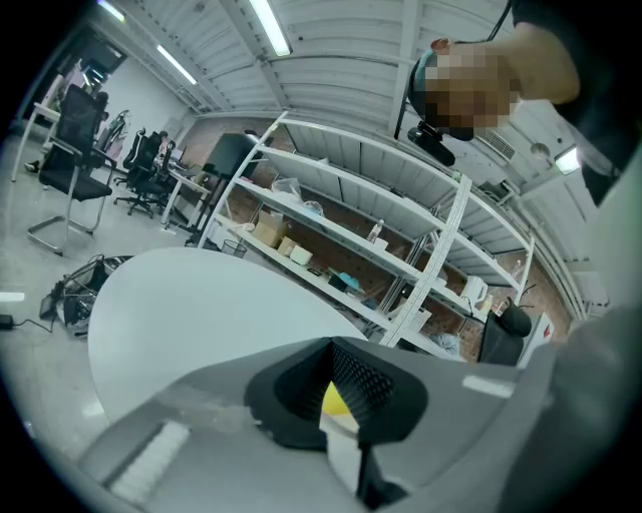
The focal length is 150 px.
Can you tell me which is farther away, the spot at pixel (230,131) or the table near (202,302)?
the spot at pixel (230,131)

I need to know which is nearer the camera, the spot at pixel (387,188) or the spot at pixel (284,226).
the spot at pixel (284,226)

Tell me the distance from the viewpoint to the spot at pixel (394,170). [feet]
4.1 feet

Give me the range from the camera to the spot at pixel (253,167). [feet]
4.7 feet

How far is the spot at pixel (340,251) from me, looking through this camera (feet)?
5.4 feet

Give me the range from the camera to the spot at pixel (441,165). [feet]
4.5 feet

